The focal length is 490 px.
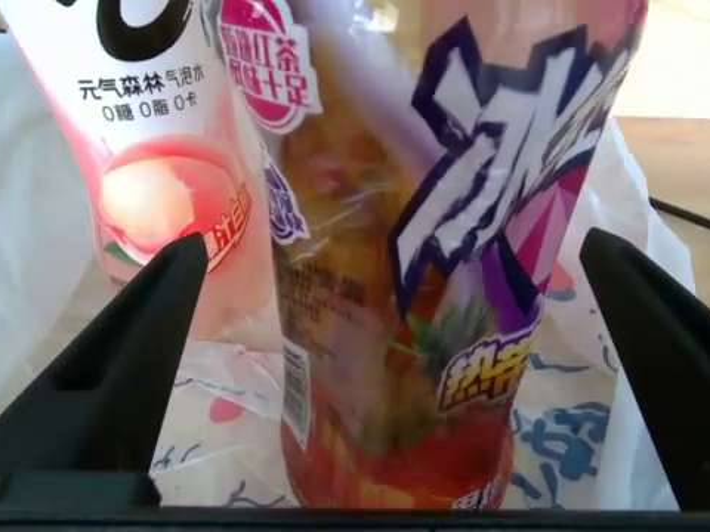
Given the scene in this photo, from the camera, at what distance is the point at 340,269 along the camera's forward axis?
0.233 ft

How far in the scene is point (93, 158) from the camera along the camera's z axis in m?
0.15

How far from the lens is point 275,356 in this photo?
189 millimetres

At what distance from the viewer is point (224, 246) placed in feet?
0.58

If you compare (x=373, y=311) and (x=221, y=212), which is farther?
(x=221, y=212)

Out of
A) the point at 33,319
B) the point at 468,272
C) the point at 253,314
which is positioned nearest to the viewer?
the point at 468,272

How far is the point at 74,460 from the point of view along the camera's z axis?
63 millimetres

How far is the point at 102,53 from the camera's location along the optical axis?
0.412 feet

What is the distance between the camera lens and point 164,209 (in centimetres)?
15.9

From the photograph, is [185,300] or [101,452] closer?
[101,452]

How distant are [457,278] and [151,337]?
0.06 metres

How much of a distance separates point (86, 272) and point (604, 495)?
192mm

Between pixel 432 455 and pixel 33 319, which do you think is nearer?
pixel 432 455

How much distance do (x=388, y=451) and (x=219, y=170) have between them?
0.11m

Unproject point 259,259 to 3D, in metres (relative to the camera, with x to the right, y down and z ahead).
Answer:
(-0.038, -0.003, 0.197)

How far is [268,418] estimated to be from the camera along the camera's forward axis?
16.8cm

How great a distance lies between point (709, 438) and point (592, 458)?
8.2 centimetres

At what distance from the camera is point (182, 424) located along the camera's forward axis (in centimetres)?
16.7

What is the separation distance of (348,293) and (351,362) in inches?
0.63

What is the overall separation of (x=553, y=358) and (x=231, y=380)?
12.1cm

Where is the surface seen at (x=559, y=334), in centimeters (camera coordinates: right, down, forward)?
(8.1, 2.7, 19.3)

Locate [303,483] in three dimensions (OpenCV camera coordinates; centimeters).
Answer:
(-1.3, 5.5, 12.3)

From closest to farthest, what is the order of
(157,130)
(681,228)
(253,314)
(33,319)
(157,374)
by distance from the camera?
(157,374) → (157,130) → (33,319) → (253,314) → (681,228)
